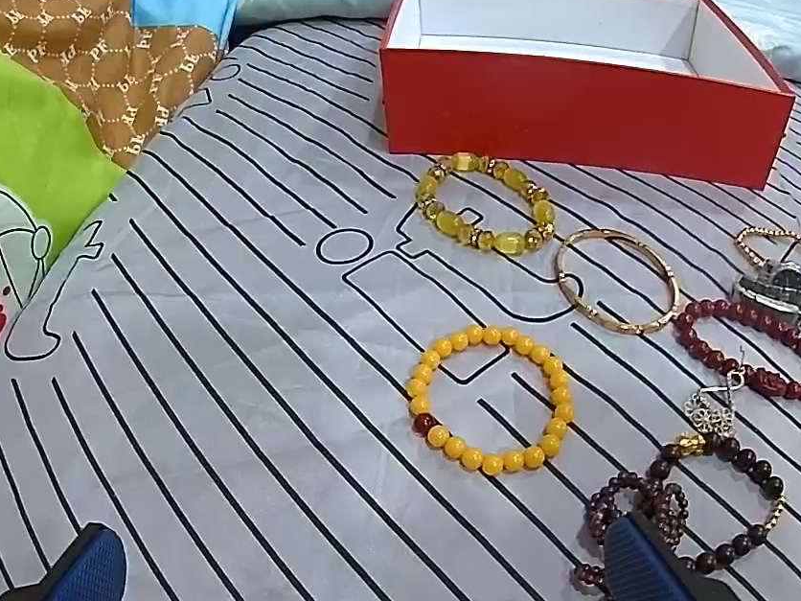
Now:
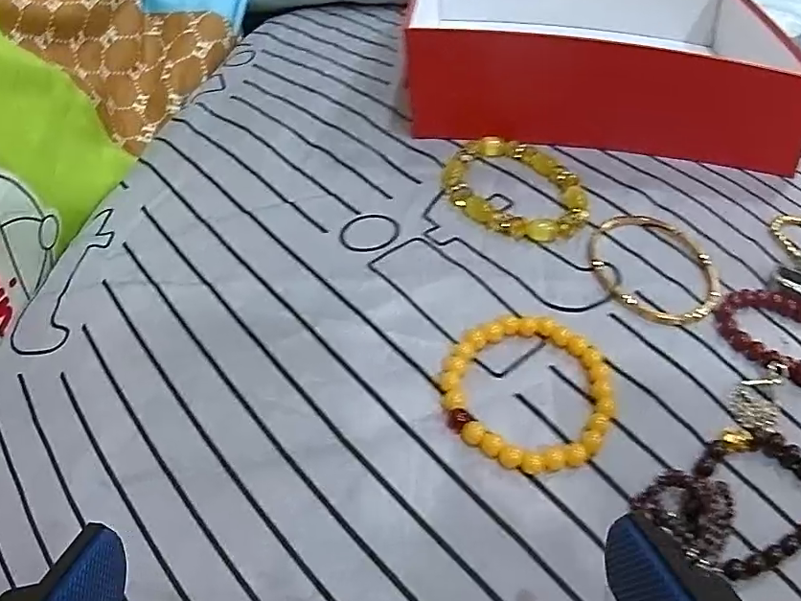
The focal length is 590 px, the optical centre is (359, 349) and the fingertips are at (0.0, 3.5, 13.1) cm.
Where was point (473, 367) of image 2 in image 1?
[439, 375]
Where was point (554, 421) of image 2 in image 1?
[514, 425]
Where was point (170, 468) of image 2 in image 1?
[156, 469]
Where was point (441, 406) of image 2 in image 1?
[408, 412]
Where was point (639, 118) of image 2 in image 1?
[611, 133]
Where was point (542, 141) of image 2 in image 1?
[514, 156]
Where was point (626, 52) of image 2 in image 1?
[598, 69]
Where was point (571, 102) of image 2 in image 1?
[544, 117]
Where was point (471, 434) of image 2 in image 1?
[435, 437]
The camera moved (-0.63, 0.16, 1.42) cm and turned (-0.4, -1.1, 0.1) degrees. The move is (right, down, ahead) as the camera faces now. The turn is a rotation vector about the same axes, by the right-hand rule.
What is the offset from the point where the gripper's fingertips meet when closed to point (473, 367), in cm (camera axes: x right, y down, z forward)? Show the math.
Match in image 1: (439, 375)
Lens distortion: too large to triangulate
Depth by eye ≈ 21.2 cm
Right of the camera = (x - centre x) · depth / focal length = (473 - 359) · 21.2 / 590 = 4.1 cm
Down from the camera = (y - centre y) · depth / focal length = (367 - 349) · 21.2 / 590 = 0.6 cm
From the fingertips = (right, down, depth) - fingertips = (4.1, 0.6, 21.2) - (0.0, 3.5, 13.1) = (4.1, -2.9, 8.1) cm
If I closed now, would that point be between the fingertips? no
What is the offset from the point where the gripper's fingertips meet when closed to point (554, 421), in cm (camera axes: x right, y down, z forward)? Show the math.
Match in image 1: (514, 425)
Lens distortion: too large to triangulate
Depth by eye ≈ 19.5 cm
Right of the camera ≈ 6.7 cm
Down from the camera ≈ 2.5 cm
From the fingertips = (right, down, depth) - fingertips = (6.7, 2.5, 19.5) - (0.0, 3.5, 13.1) = (6.7, -1.0, 6.4) cm
If I closed now, would that point be between the fingertips? no
